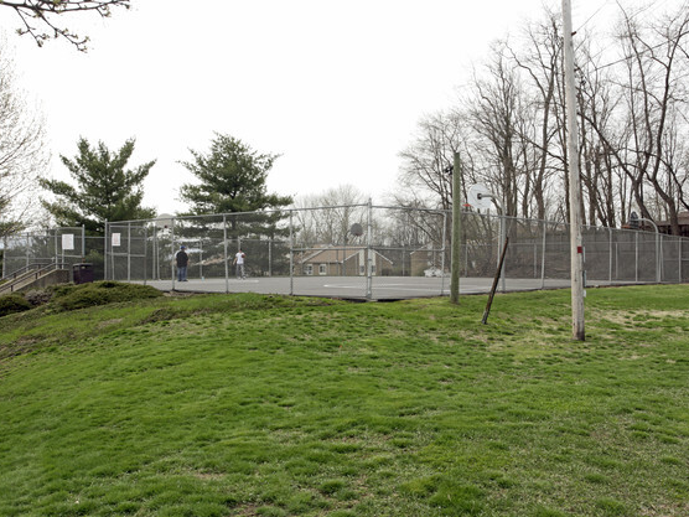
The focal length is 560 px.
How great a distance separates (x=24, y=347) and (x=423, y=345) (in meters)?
8.25

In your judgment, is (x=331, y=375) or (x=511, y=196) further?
(x=511, y=196)

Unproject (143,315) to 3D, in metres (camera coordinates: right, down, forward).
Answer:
(-4.65, 1.32, 13.08)

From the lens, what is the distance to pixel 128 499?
4.13 metres

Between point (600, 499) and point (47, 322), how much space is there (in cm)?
1367

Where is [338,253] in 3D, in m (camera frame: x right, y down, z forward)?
(-0.18, -0.16, 18.38)

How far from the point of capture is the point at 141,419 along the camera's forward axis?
6083mm

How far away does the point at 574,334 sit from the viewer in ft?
37.7

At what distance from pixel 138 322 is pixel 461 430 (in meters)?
9.10

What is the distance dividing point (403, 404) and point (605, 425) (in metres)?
2.05

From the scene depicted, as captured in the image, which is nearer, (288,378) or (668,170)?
(288,378)

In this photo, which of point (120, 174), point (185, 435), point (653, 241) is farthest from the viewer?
point (120, 174)

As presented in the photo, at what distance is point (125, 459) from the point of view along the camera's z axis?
499 cm

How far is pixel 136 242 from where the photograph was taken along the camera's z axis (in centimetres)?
2164

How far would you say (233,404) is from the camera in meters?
6.32

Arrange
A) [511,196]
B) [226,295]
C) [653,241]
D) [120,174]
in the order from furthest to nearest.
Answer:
[511,196] > [120,174] > [653,241] > [226,295]

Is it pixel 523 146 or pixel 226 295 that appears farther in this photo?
pixel 523 146

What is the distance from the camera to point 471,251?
19004 mm

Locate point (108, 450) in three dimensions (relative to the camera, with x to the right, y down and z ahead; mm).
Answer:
(-2197, 1789, 5282)

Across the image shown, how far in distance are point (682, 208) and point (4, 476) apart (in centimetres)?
5414

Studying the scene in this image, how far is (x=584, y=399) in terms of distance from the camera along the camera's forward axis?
662 cm

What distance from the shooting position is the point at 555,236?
20972mm

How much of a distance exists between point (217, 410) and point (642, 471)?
4146 mm
